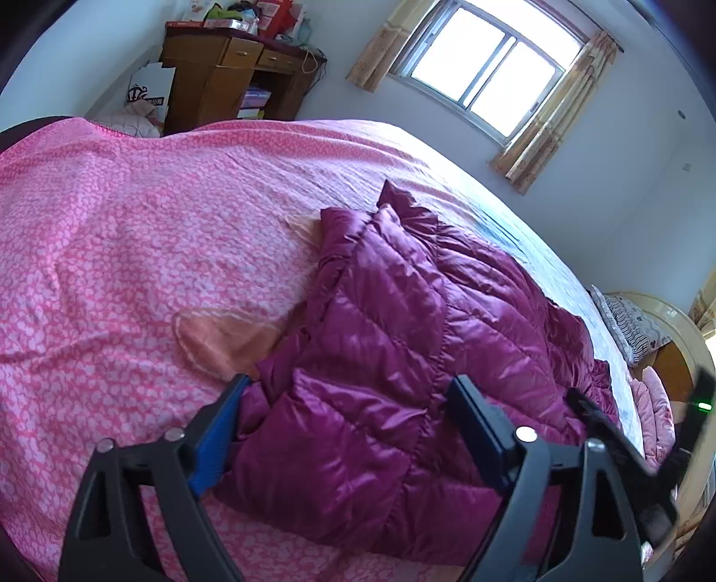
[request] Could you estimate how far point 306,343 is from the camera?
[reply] Roughly 10.4 cm.
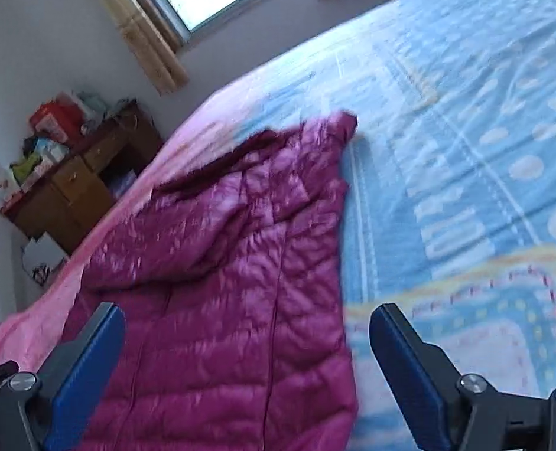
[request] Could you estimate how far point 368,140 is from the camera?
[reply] Roughly 41.5 cm.
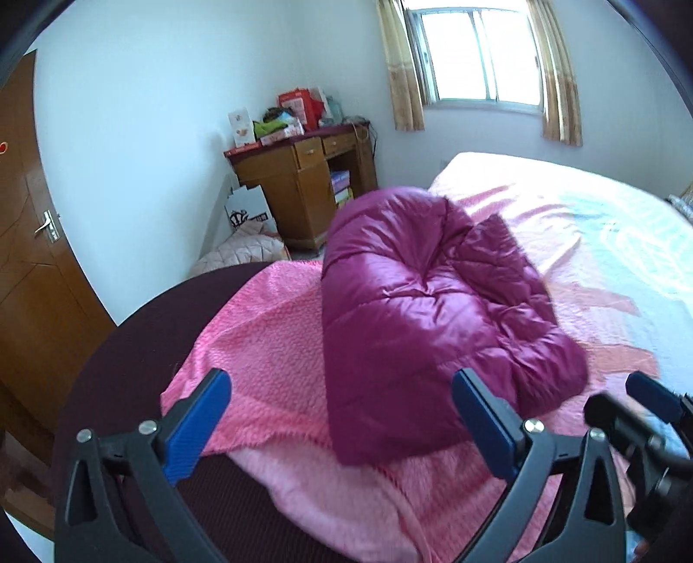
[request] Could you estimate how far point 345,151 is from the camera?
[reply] Roughly 189.3 cm.
